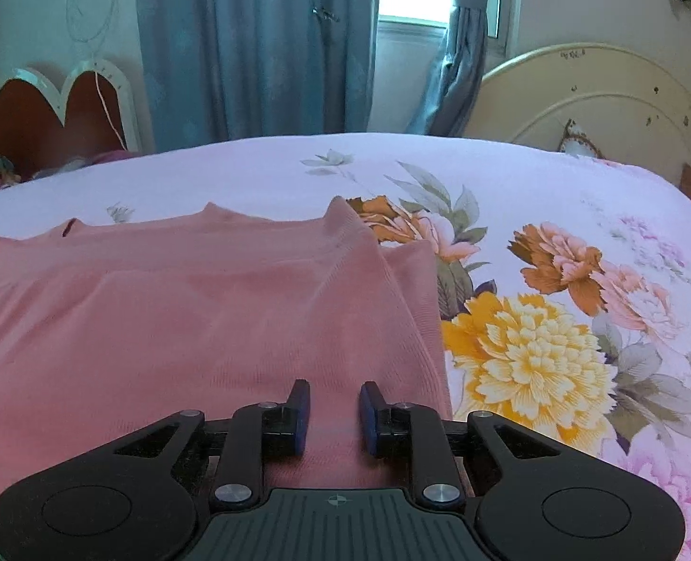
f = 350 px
In camera coordinates, point <338, 392> has a depth of 137 millimetres.
Of point <184, 198> and point <292, 360>, the one sitting further away is point <184, 198>.
From the viewpoint of this photo, point <521, 290> is 225 millimetres away.
The camera is separated from point <616, 378> by 163 millimetres.
